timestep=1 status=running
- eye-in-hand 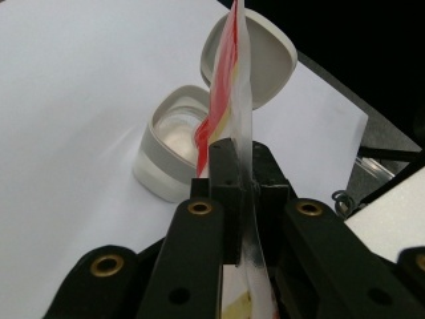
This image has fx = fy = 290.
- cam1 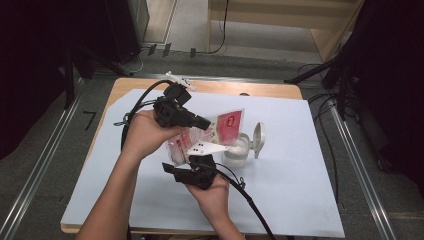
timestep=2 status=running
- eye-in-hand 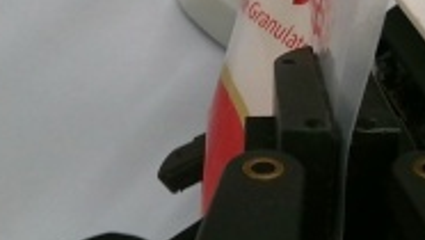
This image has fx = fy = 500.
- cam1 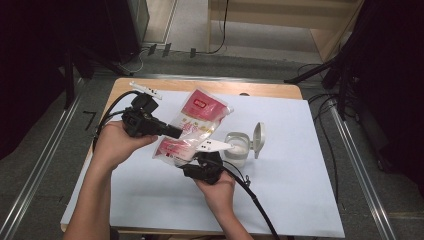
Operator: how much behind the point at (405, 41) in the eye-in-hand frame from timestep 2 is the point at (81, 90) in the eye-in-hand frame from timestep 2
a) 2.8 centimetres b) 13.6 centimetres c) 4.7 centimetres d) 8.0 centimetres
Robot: b)
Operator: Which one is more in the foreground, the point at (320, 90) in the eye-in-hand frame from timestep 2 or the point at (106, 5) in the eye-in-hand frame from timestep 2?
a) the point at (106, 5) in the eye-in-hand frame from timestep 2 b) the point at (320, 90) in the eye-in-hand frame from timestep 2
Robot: b)
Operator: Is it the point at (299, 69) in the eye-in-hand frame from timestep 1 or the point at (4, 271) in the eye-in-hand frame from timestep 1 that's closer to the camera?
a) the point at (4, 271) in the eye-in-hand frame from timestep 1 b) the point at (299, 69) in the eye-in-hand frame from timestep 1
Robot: a)
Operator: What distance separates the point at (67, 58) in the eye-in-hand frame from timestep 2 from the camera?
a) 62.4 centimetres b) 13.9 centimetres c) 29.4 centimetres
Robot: c)
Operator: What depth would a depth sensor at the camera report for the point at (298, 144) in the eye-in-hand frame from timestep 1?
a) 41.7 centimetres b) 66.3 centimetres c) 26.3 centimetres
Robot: a)
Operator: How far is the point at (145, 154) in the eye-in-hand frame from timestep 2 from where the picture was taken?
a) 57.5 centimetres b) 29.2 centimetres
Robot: b)
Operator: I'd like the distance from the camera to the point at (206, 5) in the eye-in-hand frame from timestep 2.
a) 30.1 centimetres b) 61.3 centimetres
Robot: a)
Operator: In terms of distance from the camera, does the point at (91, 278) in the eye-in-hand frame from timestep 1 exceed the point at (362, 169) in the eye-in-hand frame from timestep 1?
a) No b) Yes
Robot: a)
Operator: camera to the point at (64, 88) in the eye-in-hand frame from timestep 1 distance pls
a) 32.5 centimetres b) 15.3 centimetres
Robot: a)
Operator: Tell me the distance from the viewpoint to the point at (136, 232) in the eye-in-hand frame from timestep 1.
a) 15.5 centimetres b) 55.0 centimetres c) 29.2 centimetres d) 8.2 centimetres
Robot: c)
